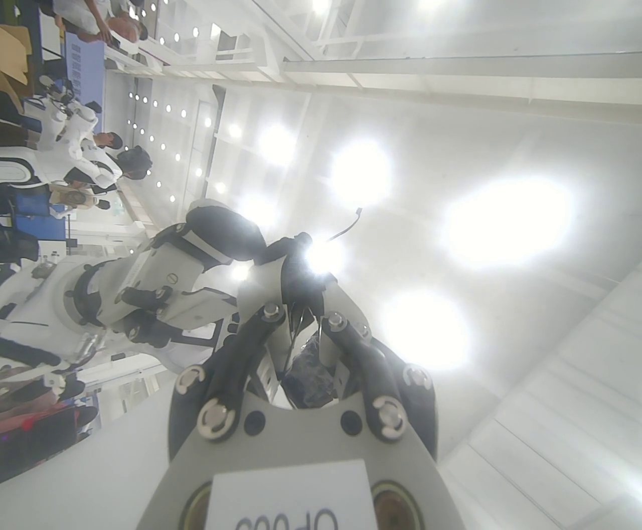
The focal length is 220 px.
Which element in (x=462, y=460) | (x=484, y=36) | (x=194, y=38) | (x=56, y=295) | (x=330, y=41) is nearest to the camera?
(x=56, y=295)

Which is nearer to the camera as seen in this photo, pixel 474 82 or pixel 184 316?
pixel 184 316

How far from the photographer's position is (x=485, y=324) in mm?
4186

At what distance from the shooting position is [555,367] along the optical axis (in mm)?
3959

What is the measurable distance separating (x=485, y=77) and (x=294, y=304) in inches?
197.42

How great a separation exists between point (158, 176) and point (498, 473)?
10.826 meters

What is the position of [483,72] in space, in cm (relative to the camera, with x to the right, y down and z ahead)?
(259.6, -283.4, 332.0)

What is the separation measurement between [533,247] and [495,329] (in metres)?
1.585

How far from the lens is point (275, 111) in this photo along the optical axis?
541.2 centimetres

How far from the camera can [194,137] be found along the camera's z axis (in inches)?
253.59

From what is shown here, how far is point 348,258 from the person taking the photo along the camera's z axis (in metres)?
5.061

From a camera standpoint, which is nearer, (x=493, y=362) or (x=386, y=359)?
(x=386, y=359)

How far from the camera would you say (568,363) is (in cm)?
387.7

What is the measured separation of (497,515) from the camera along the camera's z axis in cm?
368.2

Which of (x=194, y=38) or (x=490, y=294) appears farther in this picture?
(x=194, y=38)

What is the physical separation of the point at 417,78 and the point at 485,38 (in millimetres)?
951

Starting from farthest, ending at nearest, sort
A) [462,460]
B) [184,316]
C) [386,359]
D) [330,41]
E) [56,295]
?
[330,41], [462,460], [56,295], [184,316], [386,359]

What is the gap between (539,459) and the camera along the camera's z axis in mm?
3760

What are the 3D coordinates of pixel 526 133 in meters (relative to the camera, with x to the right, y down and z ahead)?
(3.478, -2.076, 3.577)

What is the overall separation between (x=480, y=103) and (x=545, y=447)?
5.909 m

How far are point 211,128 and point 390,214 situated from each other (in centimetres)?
538.9

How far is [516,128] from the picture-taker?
362.8 cm

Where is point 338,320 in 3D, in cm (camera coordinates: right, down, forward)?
(1.2, 2.4, 9.2)
